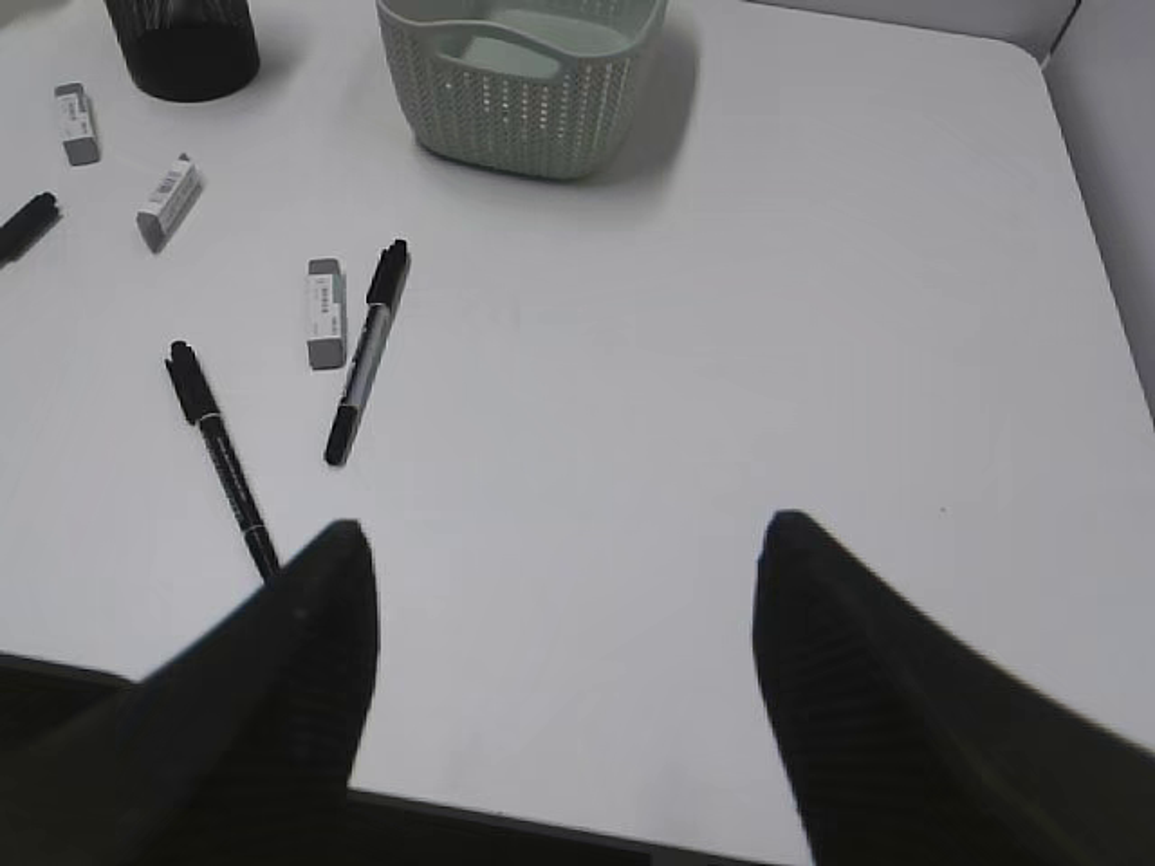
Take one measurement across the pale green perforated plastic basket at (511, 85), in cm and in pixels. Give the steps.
True size ≈ 13.3 cm
Edges: (396, 89), (639, 89)
Apparent size = 639 - 396 = 243 px
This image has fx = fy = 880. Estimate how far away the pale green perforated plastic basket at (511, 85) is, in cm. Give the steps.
Depth = focal length × true size / apparent size = 880 × 13.3 / 243 = 48.2 cm
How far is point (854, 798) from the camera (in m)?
0.09
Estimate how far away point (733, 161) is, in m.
0.54
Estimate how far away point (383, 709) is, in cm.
32.6
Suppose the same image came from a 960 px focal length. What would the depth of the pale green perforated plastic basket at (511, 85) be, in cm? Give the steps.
Depth = focal length × true size / apparent size = 960 × 13.3 / 243 = 52.5 cm
